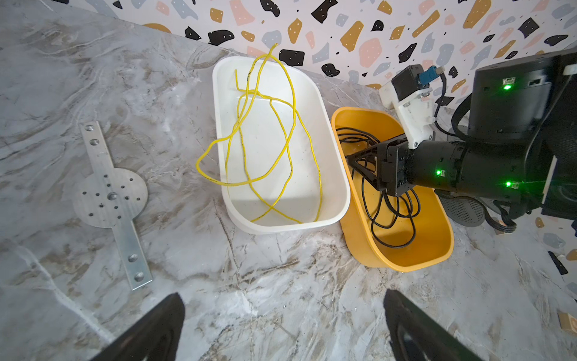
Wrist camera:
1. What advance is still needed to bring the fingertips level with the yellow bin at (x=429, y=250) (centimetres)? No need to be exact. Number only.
17
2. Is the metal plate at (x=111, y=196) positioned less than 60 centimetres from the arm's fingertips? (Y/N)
Y
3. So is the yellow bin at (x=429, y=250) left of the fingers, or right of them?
right
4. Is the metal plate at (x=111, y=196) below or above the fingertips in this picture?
above
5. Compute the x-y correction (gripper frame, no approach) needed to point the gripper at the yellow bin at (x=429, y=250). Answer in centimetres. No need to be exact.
22 right, 13 down
